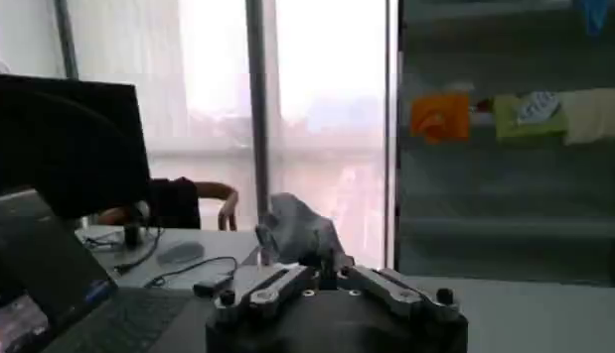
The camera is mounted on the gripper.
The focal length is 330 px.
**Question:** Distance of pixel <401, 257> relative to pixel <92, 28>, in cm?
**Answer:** 217.4 cm

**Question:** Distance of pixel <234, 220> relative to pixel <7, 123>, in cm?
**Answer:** 101.1 cm

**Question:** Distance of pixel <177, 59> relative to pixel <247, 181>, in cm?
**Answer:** 80.9 cm

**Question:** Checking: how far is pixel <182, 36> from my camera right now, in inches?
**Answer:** 72.8 in

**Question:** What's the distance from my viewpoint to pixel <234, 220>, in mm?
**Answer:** 1590 mm

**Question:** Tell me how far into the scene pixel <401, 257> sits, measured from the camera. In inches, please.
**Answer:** 59.6 in

